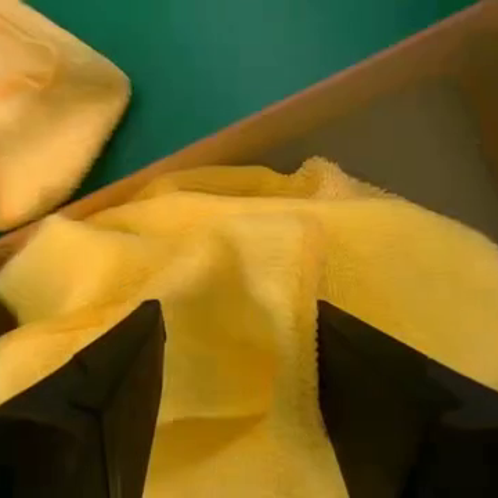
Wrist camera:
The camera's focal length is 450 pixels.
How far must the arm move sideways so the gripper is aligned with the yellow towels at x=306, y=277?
right by 1.7cm
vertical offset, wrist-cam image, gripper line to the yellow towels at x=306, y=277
up by 1.1cm
